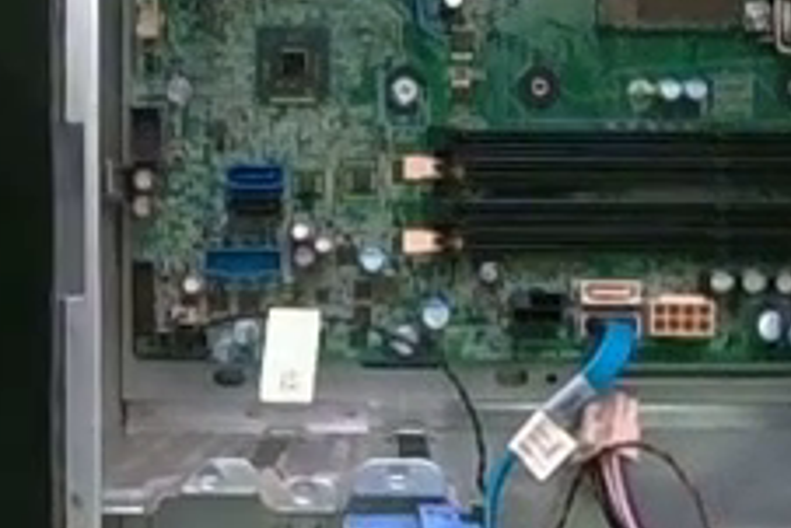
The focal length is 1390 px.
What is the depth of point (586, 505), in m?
0.41
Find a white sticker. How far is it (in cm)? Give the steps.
Location: (288, 330)
Edge pixels: (290, 309), (290, 403)
Size in the image = 403 - 309 = 94 px
True size ≈ 2.4 cm
Depth = focal length * true size / size in the image = 1390 * 2.4 / 94 = 35.5 cm
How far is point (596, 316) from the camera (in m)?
0.40
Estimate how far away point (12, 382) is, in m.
0.25
